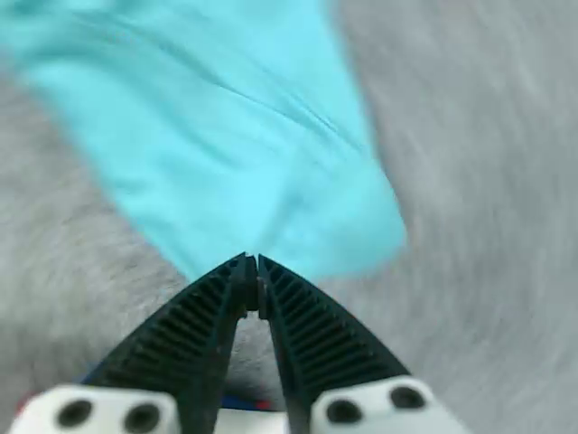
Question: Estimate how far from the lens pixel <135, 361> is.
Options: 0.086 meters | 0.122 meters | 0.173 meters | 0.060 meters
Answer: 0.086 meters

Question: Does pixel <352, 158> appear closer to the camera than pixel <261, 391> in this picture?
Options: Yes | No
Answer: Yes

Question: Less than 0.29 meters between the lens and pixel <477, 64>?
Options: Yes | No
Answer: Yes

